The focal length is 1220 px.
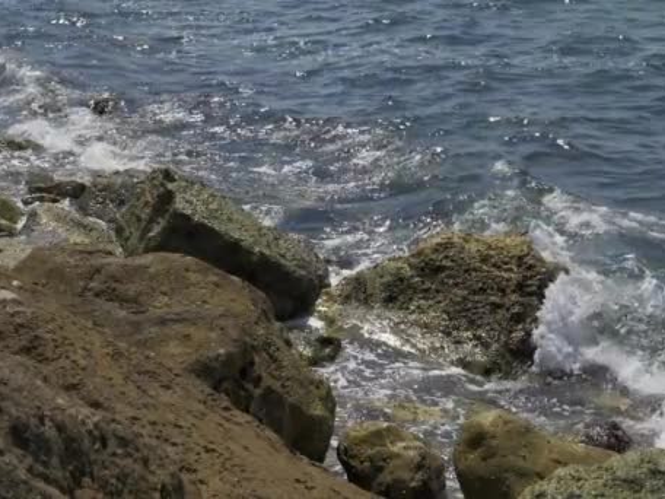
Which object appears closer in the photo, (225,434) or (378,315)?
(225,434)

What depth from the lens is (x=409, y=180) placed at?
1664 centimetres

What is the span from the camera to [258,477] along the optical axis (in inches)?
214

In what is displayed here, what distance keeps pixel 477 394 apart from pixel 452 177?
6.37 metres

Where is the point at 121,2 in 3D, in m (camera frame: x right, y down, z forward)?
(-5.13, -6.02, 29.67)

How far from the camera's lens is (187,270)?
25.5 ft

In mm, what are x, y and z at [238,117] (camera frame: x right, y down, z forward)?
(-1523, -2138, 19795)

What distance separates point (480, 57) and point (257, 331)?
1594 cm

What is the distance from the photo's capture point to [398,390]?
10511mm

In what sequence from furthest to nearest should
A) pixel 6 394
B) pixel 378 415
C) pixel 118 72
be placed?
pixel 118 72, pixel 378 415, pixel 6 394

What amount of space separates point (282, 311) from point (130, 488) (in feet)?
23.1

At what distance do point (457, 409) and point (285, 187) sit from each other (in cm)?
688

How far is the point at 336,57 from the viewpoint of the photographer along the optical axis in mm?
23432

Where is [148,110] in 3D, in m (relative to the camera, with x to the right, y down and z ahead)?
(-3.07, -2.32, 20.29)

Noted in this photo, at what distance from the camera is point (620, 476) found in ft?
18.6

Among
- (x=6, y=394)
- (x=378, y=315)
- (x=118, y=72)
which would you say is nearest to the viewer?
(x=6, y=394)

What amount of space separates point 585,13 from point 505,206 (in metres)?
11.3

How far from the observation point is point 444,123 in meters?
19.0

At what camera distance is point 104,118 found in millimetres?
19847

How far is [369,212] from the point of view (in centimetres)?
1549

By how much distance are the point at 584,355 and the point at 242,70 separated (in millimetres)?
12483

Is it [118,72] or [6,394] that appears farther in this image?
[118,72]

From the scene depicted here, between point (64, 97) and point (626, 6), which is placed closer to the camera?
point (64, 97)
